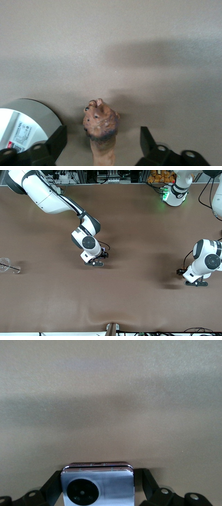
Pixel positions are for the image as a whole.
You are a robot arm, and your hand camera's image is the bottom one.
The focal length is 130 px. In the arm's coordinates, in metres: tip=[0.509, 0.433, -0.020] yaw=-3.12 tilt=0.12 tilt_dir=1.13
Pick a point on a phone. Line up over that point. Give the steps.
Phone: at (97, 486)
Spot straight below the gripper: (103, 472)
Gap right in the picture ≈ -0.002 m
Gap up in the picture ≈ 0.007 m, ignoring height (the point only appears below the landing spot because of the viewpoint)
Picture right, in the arm's axes = (cos(yaw), sin(yaw)) = (cos(-3.12), sin(-3.12)) = (-1.000, -0.022)
Picture up, in the arm's axes = (-sin(yaw), cos(yaw)) = (0.022, -1.000)
Move = gap right × picture right + gap up × picture up = -0.002 × (-1.000, -0.022) + 0.007 × (0.022, -1.000) = (0.002, -0.007) m
New position = tip + move = (0.509, 0.433) + (0.002, -0.007) = (0.511, 0.426) m
Distance to move = √(0.002² + (-0.007)²) = 0.007 m
Lined up before moving (within 0.02 m)? 0.007 < 0.02, so yes
